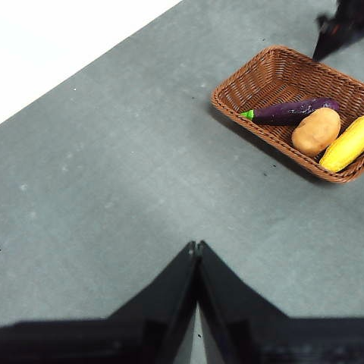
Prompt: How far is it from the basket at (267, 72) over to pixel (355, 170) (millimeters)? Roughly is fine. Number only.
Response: 292

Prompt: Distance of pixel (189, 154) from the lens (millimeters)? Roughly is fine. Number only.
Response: 644

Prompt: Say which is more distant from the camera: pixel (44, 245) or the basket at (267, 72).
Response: basket at (267, 72)

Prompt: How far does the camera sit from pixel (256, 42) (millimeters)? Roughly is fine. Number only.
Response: 783

